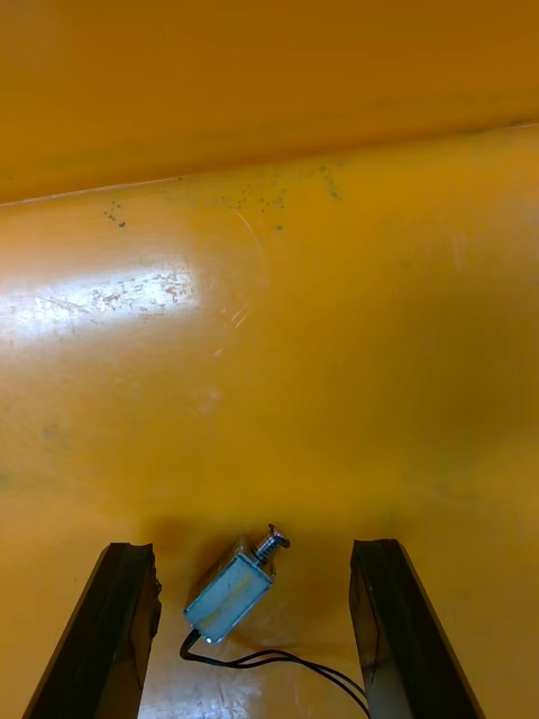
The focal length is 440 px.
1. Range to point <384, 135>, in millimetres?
I'd estimate 103 mm.
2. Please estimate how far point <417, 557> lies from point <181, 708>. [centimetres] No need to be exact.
The distance is about 7 cm.
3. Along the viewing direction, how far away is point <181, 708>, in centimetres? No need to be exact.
Roughly 11 cm from the viewpoint.
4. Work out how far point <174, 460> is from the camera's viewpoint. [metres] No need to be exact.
Looks like 0.11 m.
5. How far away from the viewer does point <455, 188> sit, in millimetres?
Close to 105 mm.
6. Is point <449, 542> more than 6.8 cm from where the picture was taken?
Yes.
